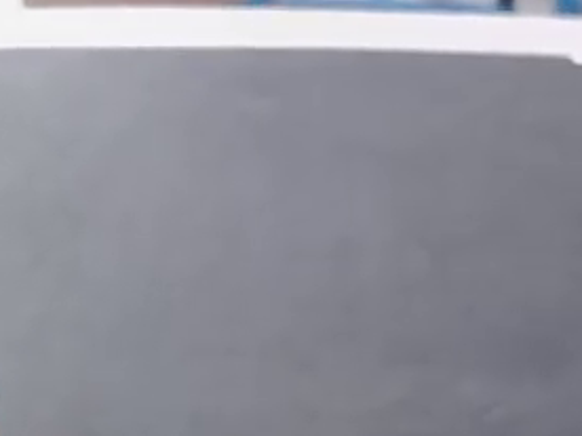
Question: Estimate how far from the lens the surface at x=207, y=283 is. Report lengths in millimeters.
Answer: 603 mm

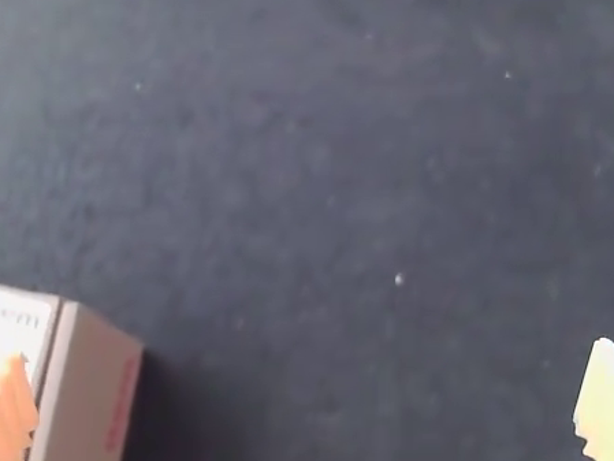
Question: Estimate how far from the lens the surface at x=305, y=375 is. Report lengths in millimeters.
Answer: 338 mm

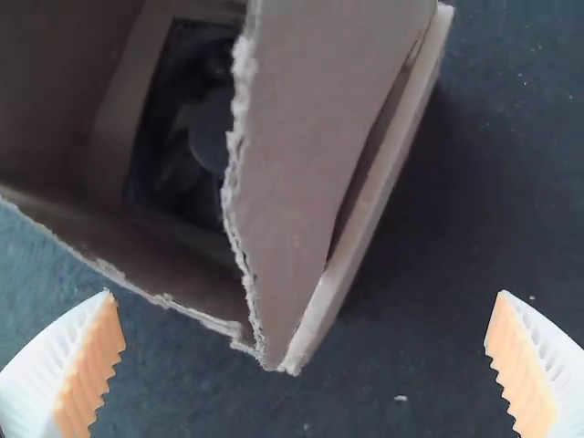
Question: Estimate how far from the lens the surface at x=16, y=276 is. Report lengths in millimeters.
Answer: 278 mm

